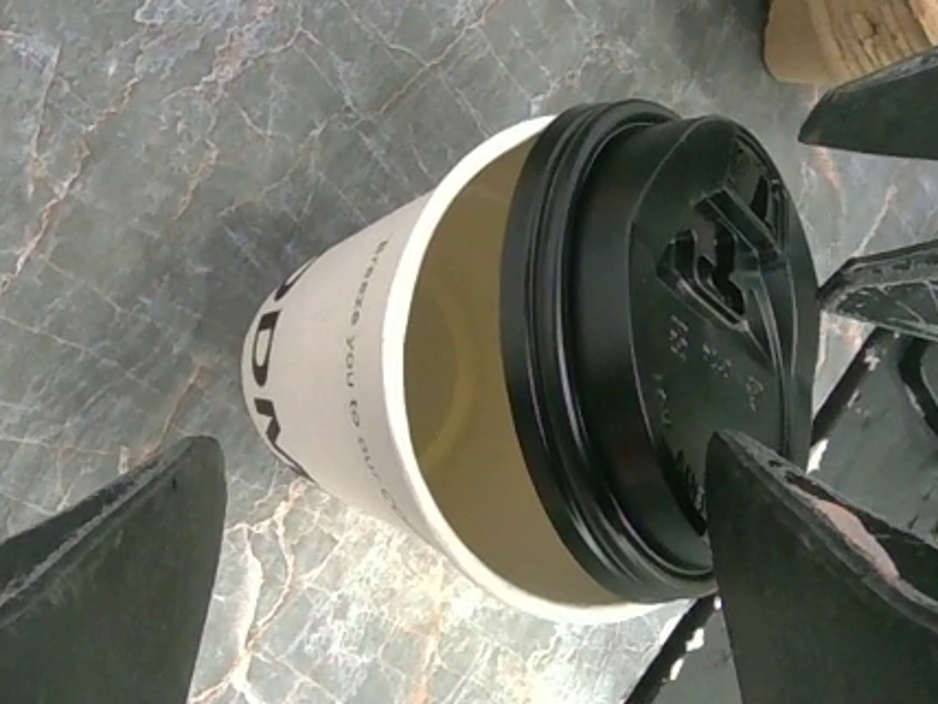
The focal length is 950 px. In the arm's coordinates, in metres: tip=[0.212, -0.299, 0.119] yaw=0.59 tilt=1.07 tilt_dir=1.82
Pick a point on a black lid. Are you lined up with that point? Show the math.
Black lid: pixel (660, 308)
Spot straight below the gripper: (460, 456)
Offset right in the image ≈ 0.024 m
Offset up in the image ≈ 0.022 m
Image right, in the arm's axes = (cos(yaw), sin(yaw)) = (cos(0.59), sin(0.59)) = (0.831, 0.556)
Image up, in the arm's axes = (-sin(yaw), cos(yaw)) = (-0.556, 0.831)
Move = offset right × image right + offset up × image up = 0.024 × (0.831, 0.556) + 0.022 × (-0.556, 0.831) = (0.008, 0.032) m
New position = tip + move = (0.212, -0.299) + (0.008, 0.032) = (0.220, -0.267) m
Length of the move = √(0.008² + 0.032²) = 0.033 m
Lined up (within 0.02 m)? 0.033 ≥ 0.02, so no
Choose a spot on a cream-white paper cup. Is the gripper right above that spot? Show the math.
Cream-white paper cup: pixel (371, 369)
Spot straight below the gripper: (460, 456)
Offset right in the image ≈ -0.014 m
Offset up in the image ≈ 0.014 m
Image right, in the arm's axes = (cos(yaw), sin(yaw)) = (cos(0.59), sin(0.59)) = (0.831, 0.556)
Image up, in the arm's axes = (-sin(yaw), cos(yaw)) = (-0.556, 0.831)
Move = offset right × image right + offset up × image up = -0.014 × (0.831, 0.556) + 0.014 × (-0.556, 0.831) = (-0.019, 0.004) m
New position = tip + move = (0.212, -0.299) + (-0.019, 0.004) = (0.193, -0.295) m
Length of the move = √((-0.019)² + 0.004²) = 0.019 m
Lined up (within 0.02 m)? 0.019 < 0.02, so yes
